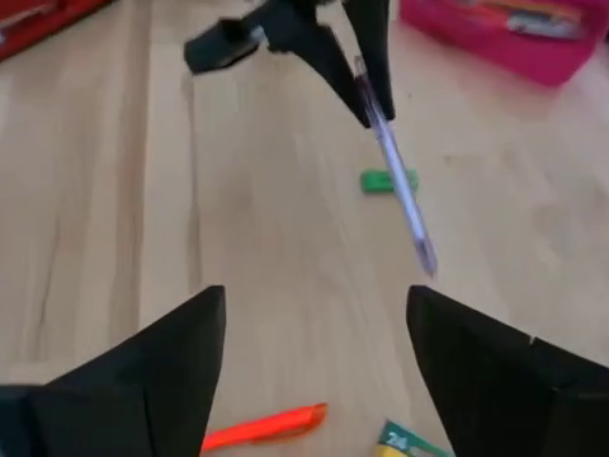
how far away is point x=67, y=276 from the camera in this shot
30.9 cm from the camera.
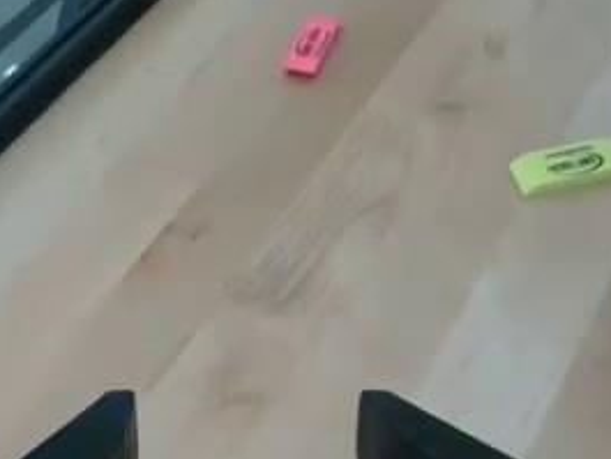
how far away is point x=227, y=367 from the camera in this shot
31.2 cm from the camera.
